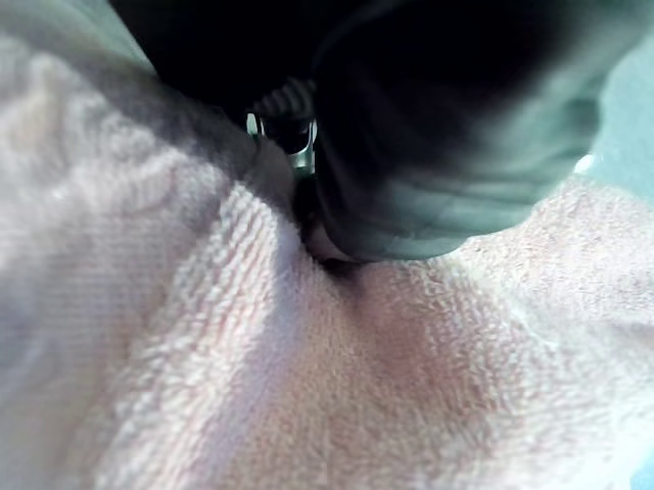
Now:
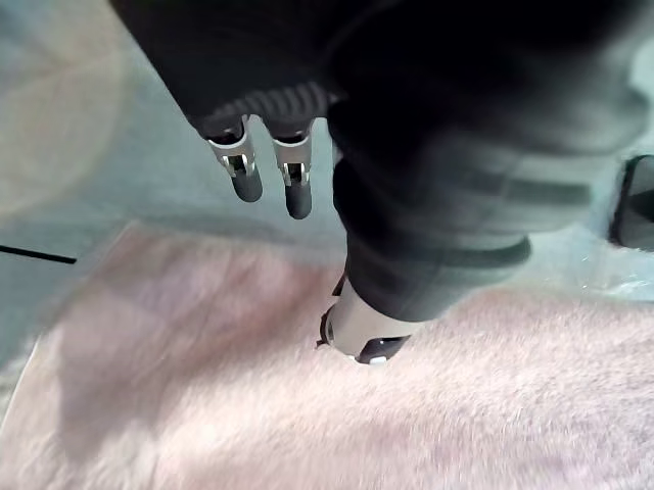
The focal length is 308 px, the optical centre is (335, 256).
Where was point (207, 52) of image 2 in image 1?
on the gripper
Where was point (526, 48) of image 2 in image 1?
on the gripper
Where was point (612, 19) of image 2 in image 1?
on the gripper
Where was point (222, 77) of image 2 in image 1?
on the gripper
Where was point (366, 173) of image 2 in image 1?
on the gripper
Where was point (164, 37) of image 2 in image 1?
on the gripper
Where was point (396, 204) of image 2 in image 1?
on the gripper
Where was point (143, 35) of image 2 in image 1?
on the gripper
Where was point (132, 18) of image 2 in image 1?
on the gripper
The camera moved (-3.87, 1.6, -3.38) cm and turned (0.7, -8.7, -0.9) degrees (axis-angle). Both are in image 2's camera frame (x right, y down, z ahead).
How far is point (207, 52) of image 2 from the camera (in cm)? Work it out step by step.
Same point in image 1: it moves with the camera, so can't triangulate
Depth ≈ 6.8 cm
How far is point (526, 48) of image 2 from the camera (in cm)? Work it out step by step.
Same point in image 1: it moves with the camera, so can't triangulate
Depth ≈ 4.1 cm
